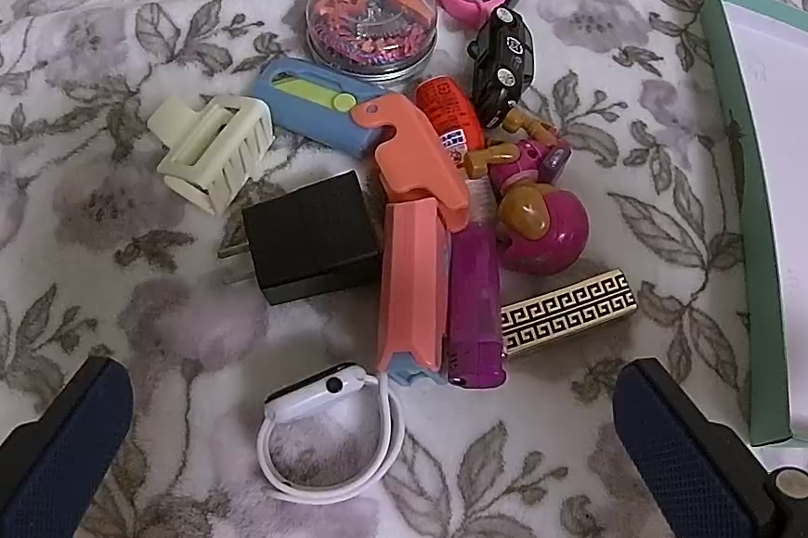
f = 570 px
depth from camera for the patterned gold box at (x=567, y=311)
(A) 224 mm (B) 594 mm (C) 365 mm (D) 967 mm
A
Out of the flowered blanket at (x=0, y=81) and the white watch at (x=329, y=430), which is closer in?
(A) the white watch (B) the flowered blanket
A
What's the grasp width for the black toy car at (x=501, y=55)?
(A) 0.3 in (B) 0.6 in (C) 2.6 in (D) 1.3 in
D
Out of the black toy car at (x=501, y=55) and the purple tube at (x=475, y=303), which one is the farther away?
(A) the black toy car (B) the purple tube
A
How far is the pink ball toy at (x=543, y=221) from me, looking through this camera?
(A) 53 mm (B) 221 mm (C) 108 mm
B
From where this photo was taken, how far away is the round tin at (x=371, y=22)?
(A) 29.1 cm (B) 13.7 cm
A
